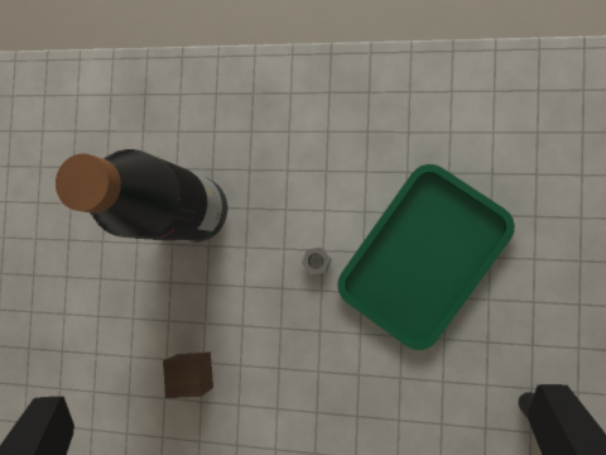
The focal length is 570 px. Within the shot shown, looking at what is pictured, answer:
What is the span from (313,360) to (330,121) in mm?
184

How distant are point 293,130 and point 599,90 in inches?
8.80

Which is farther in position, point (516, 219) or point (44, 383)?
point (44, 383)

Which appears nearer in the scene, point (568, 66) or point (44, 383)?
point (568, 66)

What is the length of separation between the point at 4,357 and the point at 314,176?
0.30 metres

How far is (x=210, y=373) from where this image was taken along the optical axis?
440mm

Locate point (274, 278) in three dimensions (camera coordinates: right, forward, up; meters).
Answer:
(-0.022, 0.440, -0.040)

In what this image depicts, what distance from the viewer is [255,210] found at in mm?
445

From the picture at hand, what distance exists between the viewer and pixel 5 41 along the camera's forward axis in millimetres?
1414

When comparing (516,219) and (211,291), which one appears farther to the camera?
(211,291)

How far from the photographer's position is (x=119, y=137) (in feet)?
1.54

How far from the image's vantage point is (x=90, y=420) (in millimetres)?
460

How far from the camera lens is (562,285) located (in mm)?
404

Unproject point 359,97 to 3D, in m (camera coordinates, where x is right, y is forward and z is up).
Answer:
(0.043, 0.436, 0.100)

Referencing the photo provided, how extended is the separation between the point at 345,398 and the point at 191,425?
0.408 ft

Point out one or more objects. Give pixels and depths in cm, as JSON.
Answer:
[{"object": "block", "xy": [187, 374], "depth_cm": 41.9}, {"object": "tray", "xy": [426, 255], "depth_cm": 41.8}, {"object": "bottle", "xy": [143, 196], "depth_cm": 32.0}, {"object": "nut", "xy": [309, 254], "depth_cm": 42.6}]

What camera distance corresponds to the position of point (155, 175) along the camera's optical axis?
0.33 m

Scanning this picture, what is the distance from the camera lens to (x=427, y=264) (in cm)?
41.8
